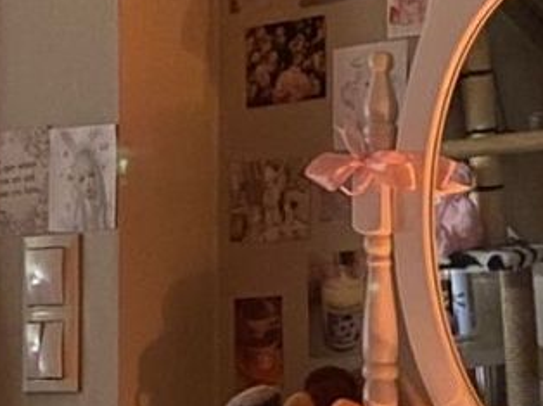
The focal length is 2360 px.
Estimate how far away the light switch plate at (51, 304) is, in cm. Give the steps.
Edges: (51, 235), (51, 393)
Actual size ≈ 17.9 cm
Size in the image = 393 - 235 = 158 px
Depth = focal length × actual size / size in the image = 2360 × 17.9 / 158 = 267.4 cm
